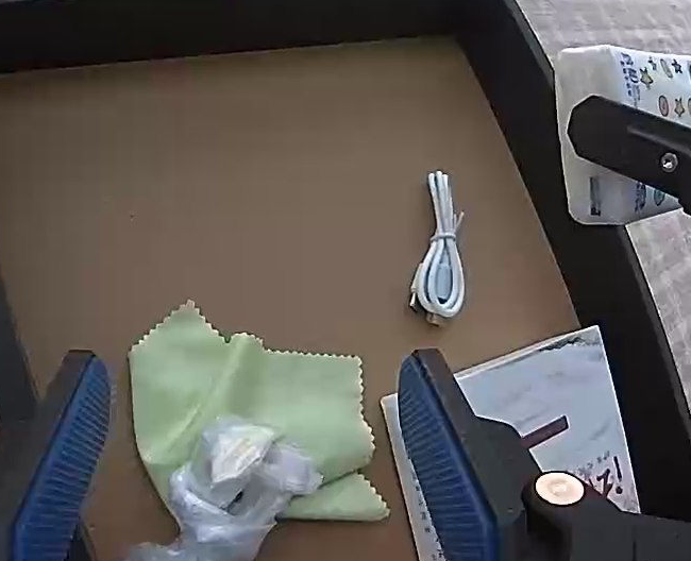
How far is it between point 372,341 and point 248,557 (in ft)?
0.366

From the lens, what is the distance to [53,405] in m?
0.090

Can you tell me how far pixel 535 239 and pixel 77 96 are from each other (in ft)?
0.827

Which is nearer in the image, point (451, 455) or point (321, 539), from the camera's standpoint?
point (451, 455)

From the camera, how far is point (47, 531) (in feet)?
0.244

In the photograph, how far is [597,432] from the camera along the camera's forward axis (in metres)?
0.294

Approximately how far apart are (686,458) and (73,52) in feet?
1.223

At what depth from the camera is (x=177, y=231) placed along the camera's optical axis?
0.255 meters

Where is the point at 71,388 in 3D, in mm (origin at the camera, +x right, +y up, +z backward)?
(-42, -18, -95)

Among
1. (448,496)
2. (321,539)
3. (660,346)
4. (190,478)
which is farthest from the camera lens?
(660,346)

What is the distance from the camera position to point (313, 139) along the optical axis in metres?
0.299

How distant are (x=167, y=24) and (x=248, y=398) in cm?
15.5

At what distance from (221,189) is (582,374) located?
187mm

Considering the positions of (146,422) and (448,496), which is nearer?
(448,496)

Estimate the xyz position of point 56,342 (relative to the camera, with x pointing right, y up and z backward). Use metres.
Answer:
(-0.102, -0.025, -0.219)

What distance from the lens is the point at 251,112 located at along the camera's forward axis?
0.286 metres

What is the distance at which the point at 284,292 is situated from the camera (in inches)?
10.61

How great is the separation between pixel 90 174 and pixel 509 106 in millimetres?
239

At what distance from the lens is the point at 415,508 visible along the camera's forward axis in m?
0.272

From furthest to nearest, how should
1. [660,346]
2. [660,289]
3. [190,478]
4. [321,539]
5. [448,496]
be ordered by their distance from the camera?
[660,289] > [660,346] > [321,539] > [190,478] > [448,496]

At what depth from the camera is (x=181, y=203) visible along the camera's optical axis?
0.852 feet

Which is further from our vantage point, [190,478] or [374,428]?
[374,428]

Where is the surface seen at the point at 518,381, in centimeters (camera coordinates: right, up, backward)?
(7.5, -4.5, -27.4)
